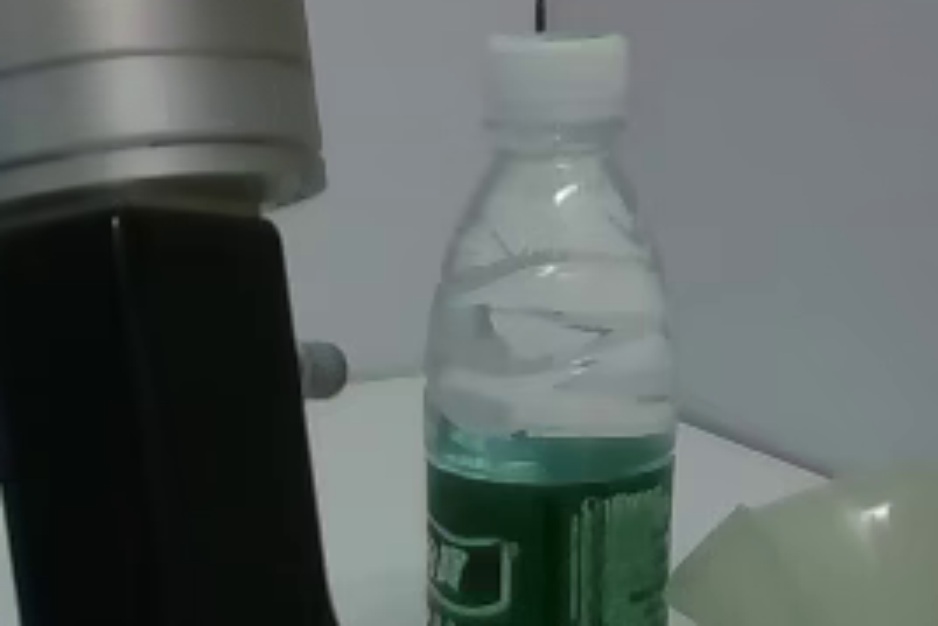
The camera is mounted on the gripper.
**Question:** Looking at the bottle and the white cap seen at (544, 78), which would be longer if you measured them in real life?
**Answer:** bottle

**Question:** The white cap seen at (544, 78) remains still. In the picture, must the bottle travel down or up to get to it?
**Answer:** up

